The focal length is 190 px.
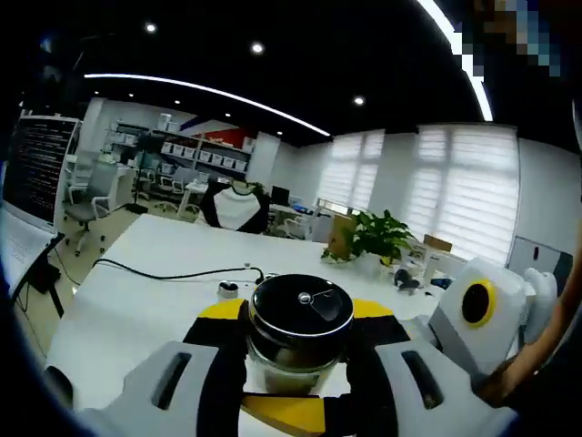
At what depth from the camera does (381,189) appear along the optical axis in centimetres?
297.4

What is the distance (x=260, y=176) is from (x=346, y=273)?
4754 mm

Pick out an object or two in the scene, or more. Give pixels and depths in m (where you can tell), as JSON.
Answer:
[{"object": "white table", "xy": [118, 314]}, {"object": "black cable", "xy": [162, 278]}, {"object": "potted plant", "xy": [382, 238], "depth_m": 0.895}, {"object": "steel lid", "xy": [300, 311], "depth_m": 0.081}]

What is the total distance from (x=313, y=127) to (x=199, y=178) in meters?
2.93

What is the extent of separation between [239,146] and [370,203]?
153.03 inches

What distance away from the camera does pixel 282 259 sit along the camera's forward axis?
87.9 cm

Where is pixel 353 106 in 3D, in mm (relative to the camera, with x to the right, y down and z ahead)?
(1056, -2076, 3091)

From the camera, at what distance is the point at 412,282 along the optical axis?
79.0 centimetres

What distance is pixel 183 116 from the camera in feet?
13.71

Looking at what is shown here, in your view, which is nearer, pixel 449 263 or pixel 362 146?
pixel 449 263

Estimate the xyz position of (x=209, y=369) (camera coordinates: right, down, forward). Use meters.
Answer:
(-0.028, 0.049, 0.042)

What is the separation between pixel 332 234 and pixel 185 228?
2.983 feet

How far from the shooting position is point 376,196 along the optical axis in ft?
9.98

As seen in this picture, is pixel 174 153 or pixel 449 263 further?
pixel 174 153

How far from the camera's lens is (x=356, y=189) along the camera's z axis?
11.586 ft

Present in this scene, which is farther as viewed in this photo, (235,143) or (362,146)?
(235,143)

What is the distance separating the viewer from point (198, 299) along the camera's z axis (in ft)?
1.33

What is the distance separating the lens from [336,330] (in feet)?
0.23
